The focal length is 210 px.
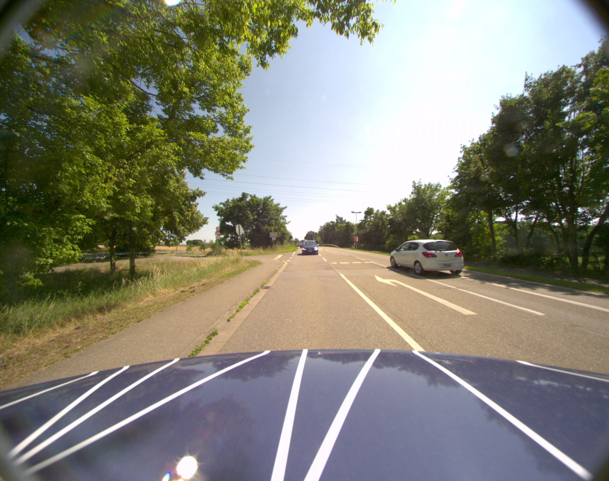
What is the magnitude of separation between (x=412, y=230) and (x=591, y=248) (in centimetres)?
2010

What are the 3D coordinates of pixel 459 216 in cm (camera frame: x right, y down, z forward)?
(1292, -220, 1794)

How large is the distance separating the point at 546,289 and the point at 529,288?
14.3 inches

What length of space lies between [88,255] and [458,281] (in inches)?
464

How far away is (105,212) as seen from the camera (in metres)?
4.69

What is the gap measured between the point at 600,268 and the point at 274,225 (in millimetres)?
32284

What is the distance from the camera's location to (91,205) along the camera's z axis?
458cm

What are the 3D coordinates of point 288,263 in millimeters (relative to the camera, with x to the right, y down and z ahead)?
(-1246, 1537, 15947)

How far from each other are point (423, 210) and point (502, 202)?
14.6 meters

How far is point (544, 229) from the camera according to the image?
13.1 meters

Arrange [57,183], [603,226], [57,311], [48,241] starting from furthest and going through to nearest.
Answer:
1. [603,226]
2. [57,311]
3. [48,241]
4. [57,183]

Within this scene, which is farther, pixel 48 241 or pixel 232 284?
pixel 232 284

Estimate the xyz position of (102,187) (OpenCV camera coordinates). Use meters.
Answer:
(-4.52, -1.24, 4.77)

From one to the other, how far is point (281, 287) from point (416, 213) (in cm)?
2402

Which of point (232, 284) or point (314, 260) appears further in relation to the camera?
point (314, 260)

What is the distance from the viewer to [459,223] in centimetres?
1987

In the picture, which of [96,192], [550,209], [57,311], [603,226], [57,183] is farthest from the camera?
[550,209]

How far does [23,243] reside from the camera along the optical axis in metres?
3.40

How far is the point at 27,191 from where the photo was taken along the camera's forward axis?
3.68 m

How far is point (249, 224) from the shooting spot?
109 feet

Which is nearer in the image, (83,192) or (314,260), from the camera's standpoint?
(83,192)

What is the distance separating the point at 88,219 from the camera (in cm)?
516

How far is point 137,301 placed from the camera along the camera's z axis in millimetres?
6641
